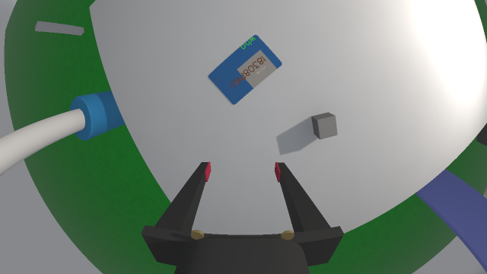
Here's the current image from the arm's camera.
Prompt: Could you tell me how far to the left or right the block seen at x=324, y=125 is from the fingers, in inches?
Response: 4.1 right

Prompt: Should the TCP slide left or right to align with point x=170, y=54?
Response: left

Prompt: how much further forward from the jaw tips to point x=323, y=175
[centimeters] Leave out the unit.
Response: 9.5

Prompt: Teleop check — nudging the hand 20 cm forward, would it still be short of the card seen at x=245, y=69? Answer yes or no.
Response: No.

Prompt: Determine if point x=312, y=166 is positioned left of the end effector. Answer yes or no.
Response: No.

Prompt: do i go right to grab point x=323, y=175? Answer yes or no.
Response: Yes.

